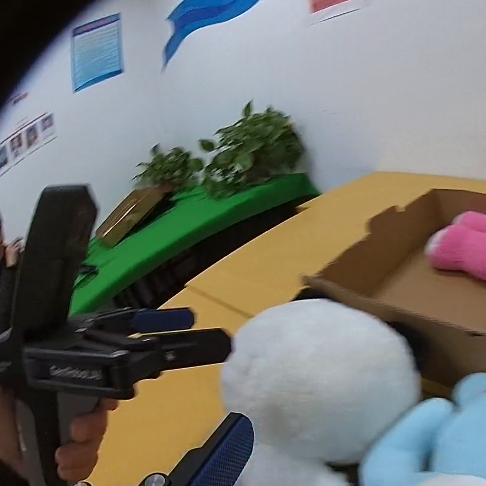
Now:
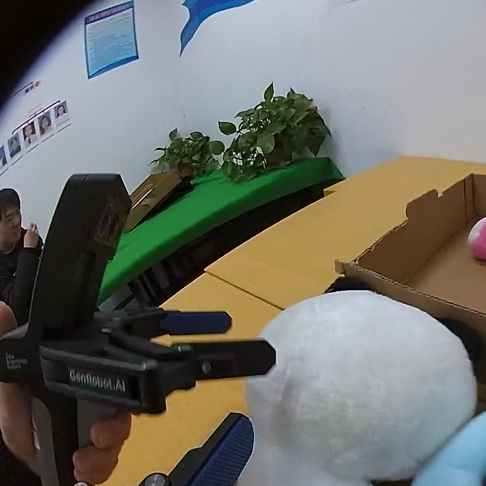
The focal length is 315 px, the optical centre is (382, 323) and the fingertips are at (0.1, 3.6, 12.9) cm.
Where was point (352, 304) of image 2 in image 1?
[306, 311]
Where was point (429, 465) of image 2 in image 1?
[374, 447]
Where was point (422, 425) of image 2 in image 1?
[366, 413]
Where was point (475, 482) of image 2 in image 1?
[414, 460]
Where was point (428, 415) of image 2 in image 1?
[372, 404]
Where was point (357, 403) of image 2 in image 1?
[310, 394]
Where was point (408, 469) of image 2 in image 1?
[358, 453]
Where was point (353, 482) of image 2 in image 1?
[309, 463]
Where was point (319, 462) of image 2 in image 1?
[280, 446]
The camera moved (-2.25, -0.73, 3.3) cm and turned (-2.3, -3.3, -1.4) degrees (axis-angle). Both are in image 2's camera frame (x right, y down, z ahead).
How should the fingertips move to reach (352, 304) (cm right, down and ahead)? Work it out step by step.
Match in image 1: (306, 311)
Lens distortion: small
Without the rotation = (306, 311) rotated by (2.3, 3.3, 1.4) degrees = (325, 297)
Parallax in x = 325 - 352 = -27 px
Pixels from centre = 325 - 382 = -57 px
Depth = (focal length * move right - pixels from centre * move ahead) / parallax = (315 * (-2.25) - (-57) * 3.3) / (-27) = (-708.75 - (-188.1)) / (-27) = -520.65 / (-27) = 19.3 cm
Right of the camera = (x - centre x) * depth / focal length = (352 - 382) * 19.3 / 315 = -1.8 cm
Down from the camera = (y - centre y) * depth / focal length = (304 - 323) * 19.3 / 315 = -1.2 cm
Offset = (right, down, depth) - fingertips = (-1.8, -1.2, 19.3) - (0.1, 3.6, 12.9) = (-1.9, -4.8, 6.4) cm
Between the fingers? no
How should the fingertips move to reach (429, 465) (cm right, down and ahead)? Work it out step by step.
Match in image 1: (374, 447)
Lens distortion: too large to triangulate
Estimated depth ~ 17.2 cm
Right of the camera ~ 2.8 cm
Down from the camera ~ 8.5 cm
Offset = (right, down, depth) - fingertips = (2.8, 8.5, 17.2) - (0.1, 3.6, 12.9) = (2.7, 4.9, 4.3) cm
Between the fingers? no
